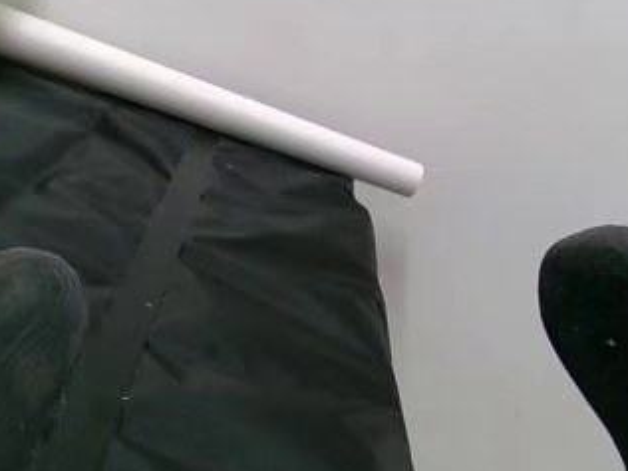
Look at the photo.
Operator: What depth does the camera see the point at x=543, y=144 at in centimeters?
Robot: 60.5
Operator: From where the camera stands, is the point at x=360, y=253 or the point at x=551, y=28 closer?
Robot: point at x=360, y=253
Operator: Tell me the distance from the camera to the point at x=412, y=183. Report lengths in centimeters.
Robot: 55.9
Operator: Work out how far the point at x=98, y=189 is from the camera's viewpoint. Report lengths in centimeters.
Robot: 42.4
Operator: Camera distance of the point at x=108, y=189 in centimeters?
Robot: 42.9
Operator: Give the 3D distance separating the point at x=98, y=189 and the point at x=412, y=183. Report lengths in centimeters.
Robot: 22.7
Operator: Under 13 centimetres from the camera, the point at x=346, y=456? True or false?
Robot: false
